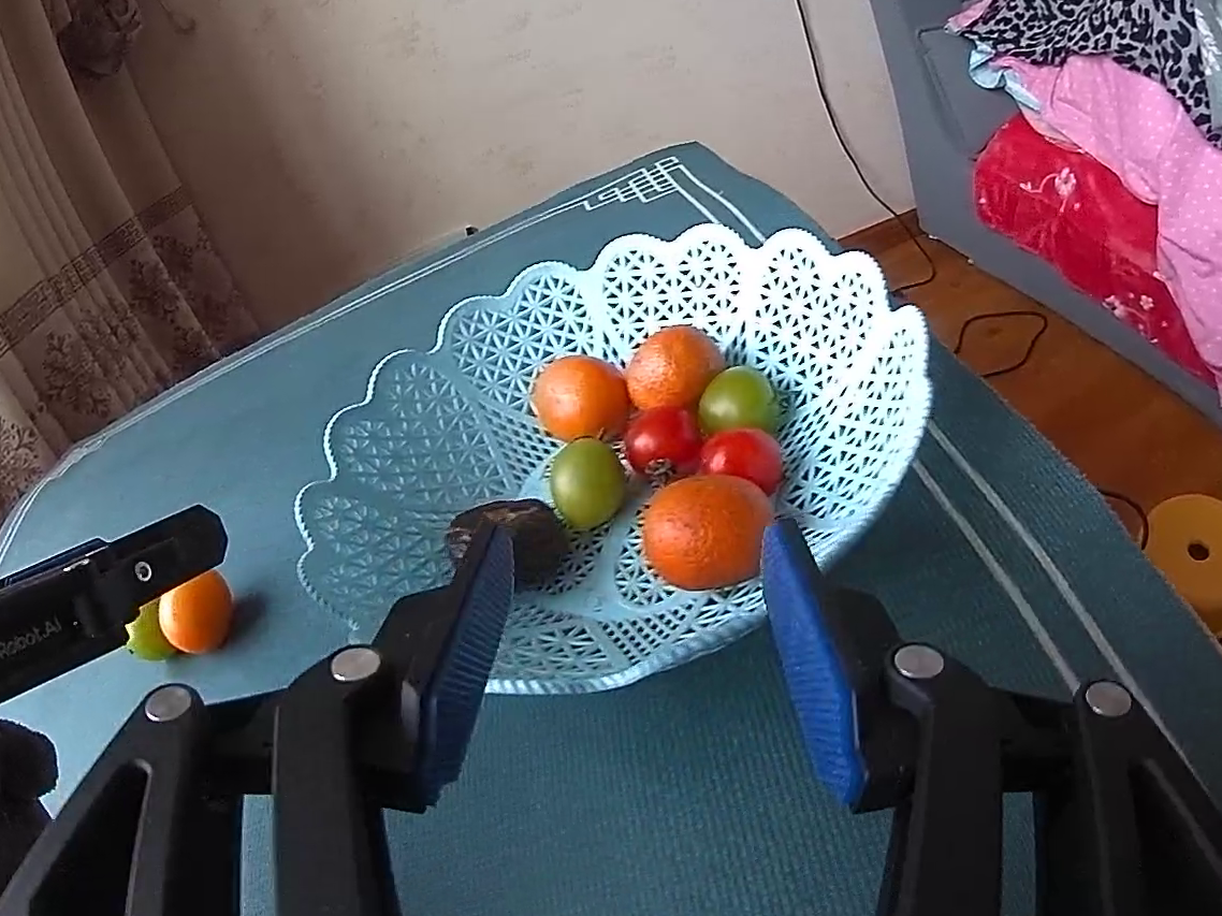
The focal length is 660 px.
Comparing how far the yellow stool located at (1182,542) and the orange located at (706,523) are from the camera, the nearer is the orange.
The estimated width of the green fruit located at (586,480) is 1.1 inches.
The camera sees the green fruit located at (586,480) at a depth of 8.8 inches.
